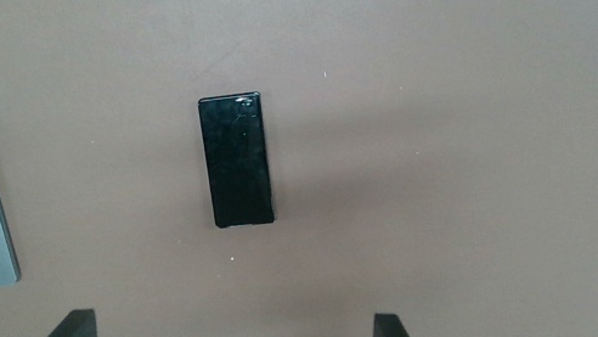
gripper opening for the phone: 2.8 in
length (the phone): 6.2 in
the phone z distance from camera: 21.5 in
